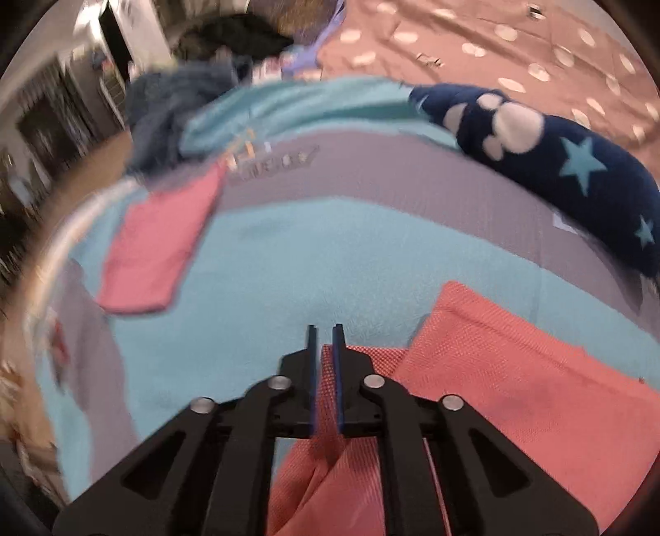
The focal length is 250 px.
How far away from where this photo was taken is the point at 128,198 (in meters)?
0.437

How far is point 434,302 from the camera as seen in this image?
0.135 meters

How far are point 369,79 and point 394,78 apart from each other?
0.098 metres

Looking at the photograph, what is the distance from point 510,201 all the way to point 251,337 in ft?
0.765

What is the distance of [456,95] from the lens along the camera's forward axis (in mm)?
217

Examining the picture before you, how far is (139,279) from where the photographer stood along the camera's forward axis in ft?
0.946

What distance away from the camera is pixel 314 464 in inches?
3.67

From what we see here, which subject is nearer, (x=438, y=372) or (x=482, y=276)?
(x=438, y=372)

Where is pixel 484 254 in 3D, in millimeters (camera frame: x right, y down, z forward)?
(105, -9, 146)

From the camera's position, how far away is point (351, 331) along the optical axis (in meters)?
0.135

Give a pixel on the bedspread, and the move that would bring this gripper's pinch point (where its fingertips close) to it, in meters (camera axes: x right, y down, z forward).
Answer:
[309,256], offset (-0.013, -0.044, 0.042)

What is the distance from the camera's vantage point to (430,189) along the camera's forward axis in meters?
0.191

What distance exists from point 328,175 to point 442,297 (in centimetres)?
16.3

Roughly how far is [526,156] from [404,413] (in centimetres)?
25.6

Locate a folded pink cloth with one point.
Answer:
[161, 243]

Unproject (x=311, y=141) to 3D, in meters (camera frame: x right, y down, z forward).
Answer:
(-0.021, -0.168, 0.306)

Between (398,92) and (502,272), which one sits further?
(398,92)

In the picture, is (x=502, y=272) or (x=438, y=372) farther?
(x=502, y=272)

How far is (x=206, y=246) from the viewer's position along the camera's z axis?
0.281m
